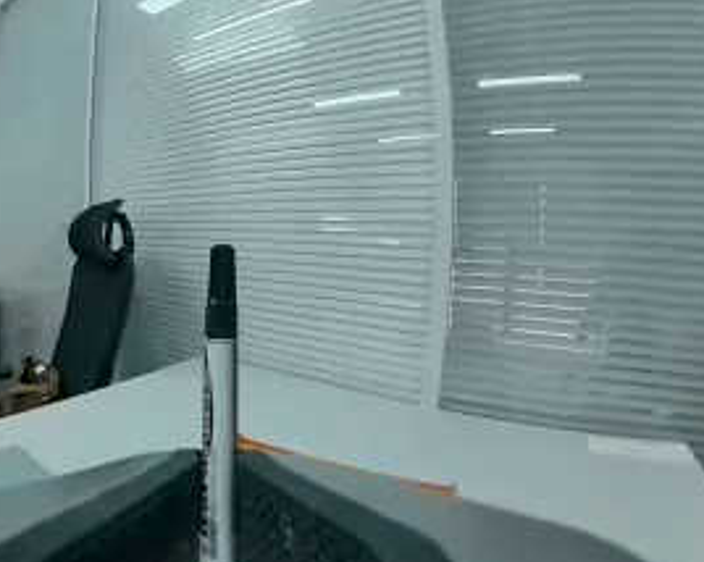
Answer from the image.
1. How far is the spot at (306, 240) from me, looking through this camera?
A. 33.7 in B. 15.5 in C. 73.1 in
A
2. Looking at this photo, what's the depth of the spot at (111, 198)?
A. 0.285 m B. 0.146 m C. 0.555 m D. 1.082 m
D
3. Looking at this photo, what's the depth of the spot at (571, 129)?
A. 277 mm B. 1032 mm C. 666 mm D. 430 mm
C
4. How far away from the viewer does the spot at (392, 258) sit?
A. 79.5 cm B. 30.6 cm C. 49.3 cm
A
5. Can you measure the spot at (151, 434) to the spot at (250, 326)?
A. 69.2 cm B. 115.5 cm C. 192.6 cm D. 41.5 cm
D
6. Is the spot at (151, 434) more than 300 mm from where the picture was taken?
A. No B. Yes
B
